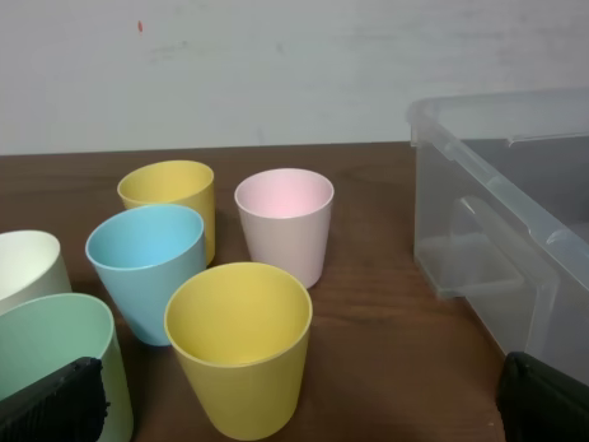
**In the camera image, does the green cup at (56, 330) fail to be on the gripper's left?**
no

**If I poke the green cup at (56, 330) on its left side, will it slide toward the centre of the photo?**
yes

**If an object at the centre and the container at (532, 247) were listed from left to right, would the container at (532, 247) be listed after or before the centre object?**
after

